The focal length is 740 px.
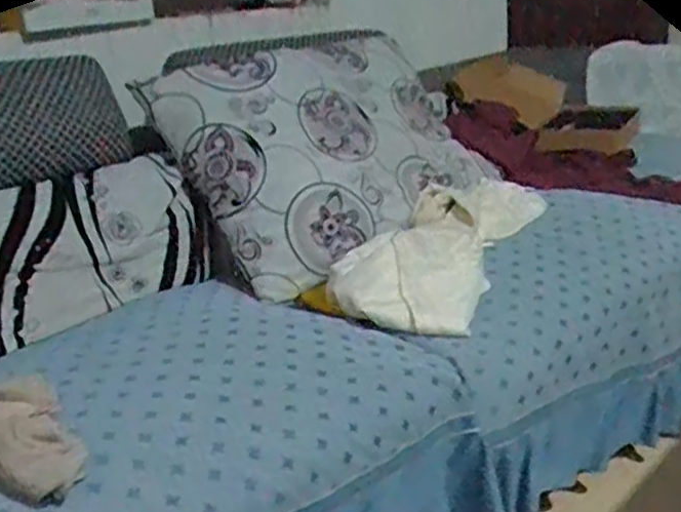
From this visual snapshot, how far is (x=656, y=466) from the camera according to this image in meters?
1.521

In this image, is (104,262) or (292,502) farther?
(104,262)

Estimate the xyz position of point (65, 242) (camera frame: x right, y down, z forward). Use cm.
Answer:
(-47.7, -2.3, 129.5)

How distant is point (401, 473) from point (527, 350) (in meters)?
0.317

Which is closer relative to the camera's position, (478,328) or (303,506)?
(303,506)

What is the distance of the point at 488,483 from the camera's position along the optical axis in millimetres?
1201

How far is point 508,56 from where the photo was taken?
258.8 centimetres

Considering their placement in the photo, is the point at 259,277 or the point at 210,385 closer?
the point at 210,385

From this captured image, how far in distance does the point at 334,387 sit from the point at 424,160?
735 millimetres

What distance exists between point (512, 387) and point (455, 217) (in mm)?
440

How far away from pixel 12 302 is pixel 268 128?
0.600 metres

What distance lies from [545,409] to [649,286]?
0.399 meters

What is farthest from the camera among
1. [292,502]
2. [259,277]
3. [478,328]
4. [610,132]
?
[610,132]

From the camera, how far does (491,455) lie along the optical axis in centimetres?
119.8

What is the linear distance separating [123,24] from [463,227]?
795 millimetres

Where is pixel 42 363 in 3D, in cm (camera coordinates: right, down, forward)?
(-44.7, 16.2, 112.2)

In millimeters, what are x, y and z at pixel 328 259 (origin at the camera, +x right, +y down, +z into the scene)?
(-24, 6, 1484)

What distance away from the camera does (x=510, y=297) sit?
4.449 ft

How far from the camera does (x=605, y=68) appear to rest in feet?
8.276

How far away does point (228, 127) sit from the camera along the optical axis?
1.493m

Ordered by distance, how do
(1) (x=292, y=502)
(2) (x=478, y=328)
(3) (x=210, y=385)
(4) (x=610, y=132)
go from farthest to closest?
(4) (x=610, y=132) → (2) (x=478, y=328) → (3) (x=210, y=385) → (1) (x=292, y=502)

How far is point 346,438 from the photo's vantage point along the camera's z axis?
1.037m

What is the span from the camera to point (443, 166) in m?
1.697
